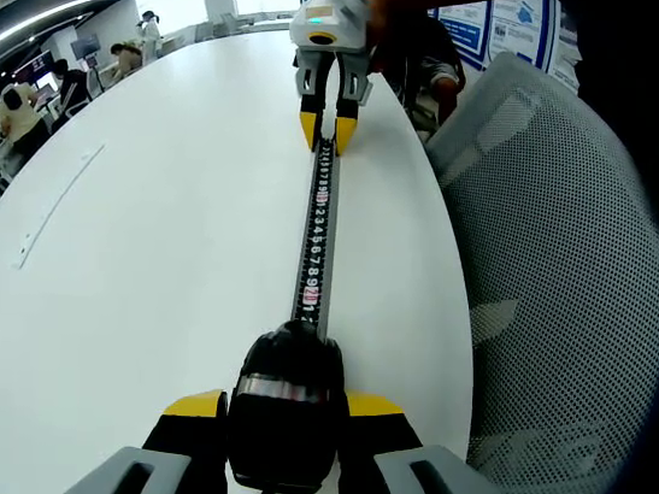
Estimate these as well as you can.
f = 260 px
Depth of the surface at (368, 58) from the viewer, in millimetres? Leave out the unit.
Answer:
228
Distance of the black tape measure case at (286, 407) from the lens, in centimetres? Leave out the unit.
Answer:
7.7
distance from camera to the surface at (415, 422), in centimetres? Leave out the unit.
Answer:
14.1
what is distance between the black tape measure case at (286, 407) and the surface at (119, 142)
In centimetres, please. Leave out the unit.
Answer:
53.6
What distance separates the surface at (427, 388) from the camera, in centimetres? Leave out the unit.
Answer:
15.6
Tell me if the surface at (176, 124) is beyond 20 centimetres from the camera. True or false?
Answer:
true
